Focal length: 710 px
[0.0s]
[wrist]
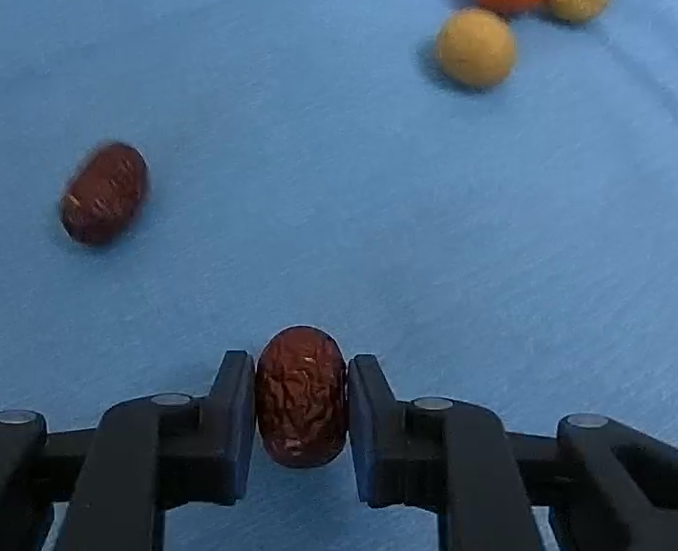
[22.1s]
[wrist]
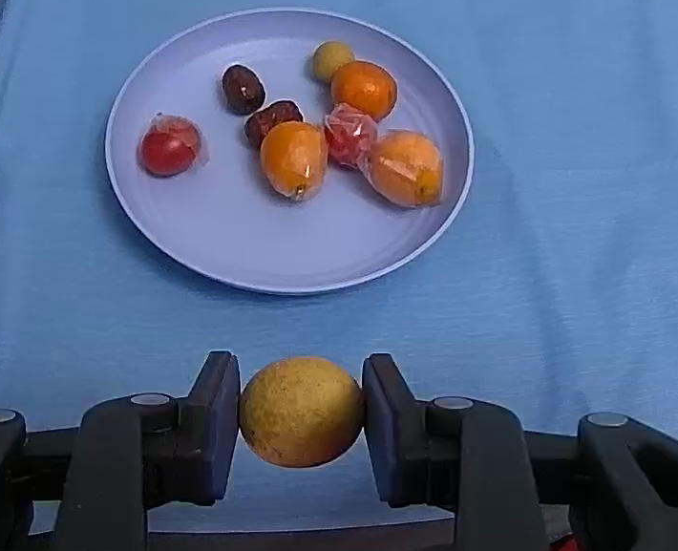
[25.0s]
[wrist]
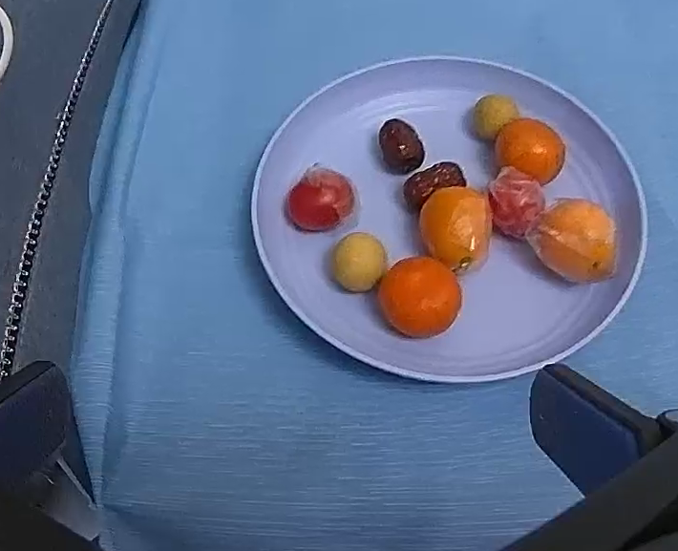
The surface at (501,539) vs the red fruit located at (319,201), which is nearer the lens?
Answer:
the surface at (501,539)
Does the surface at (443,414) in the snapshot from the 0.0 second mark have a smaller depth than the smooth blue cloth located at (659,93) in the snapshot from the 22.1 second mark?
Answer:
yes
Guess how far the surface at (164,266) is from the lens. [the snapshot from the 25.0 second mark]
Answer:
about 353 mm
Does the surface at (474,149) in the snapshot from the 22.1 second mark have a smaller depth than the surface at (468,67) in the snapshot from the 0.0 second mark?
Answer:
no
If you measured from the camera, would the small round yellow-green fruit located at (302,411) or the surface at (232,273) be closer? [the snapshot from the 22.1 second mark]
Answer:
the small round yellow-green fruit located at (302,411)
